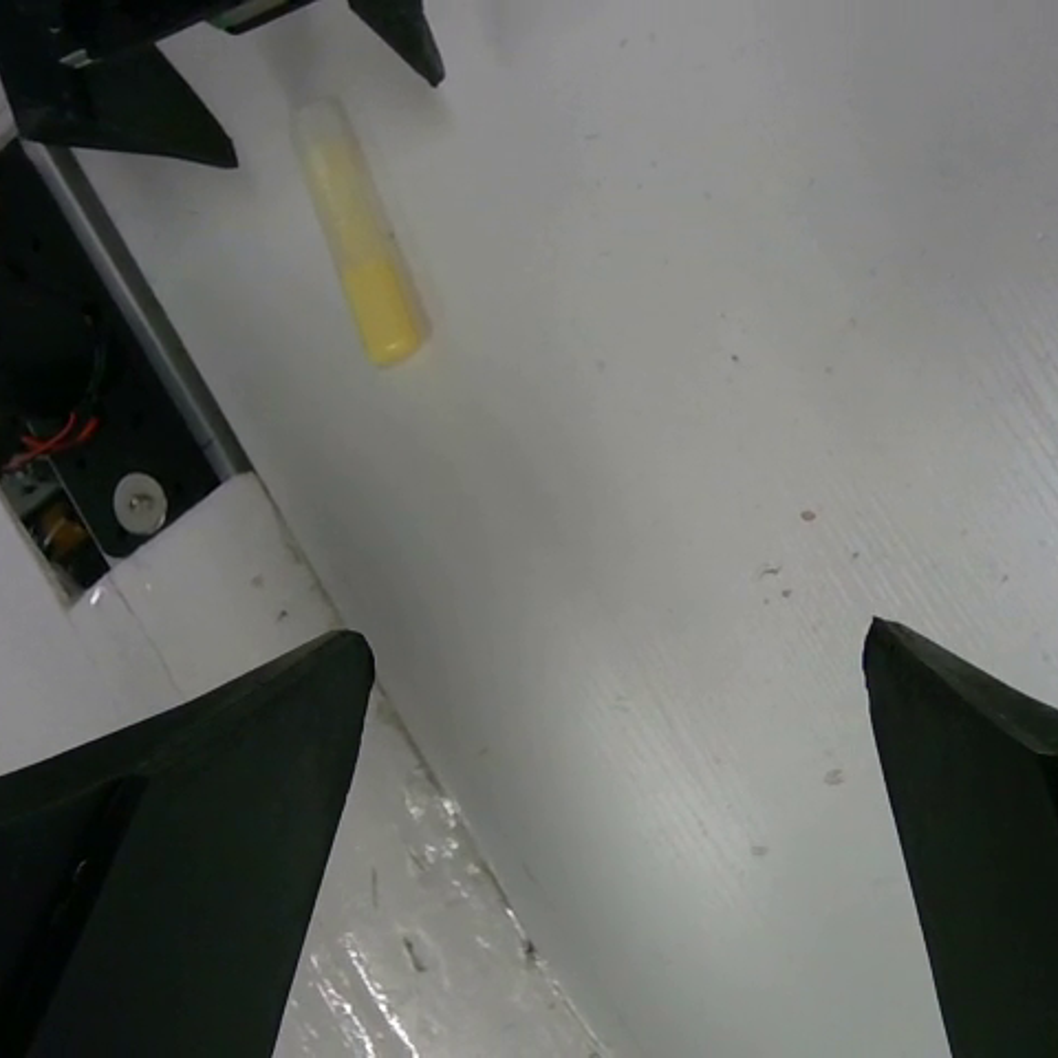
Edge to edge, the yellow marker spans 2.6 cm.
